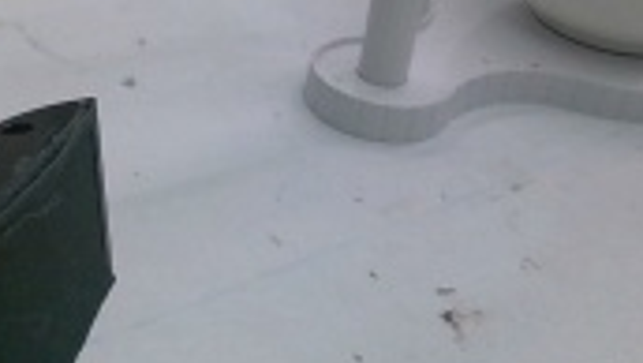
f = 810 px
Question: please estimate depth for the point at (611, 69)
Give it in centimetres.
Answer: 35.2 centimetres

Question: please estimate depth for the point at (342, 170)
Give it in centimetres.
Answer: 28.8 centimetres

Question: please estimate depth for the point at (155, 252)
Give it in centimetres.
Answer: 24.0 centimetres

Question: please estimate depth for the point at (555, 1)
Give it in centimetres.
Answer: 35.1 centimetres

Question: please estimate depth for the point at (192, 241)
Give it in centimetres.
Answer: 24.6 centimetres

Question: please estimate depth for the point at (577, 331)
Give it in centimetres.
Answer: 23.9 centimetres

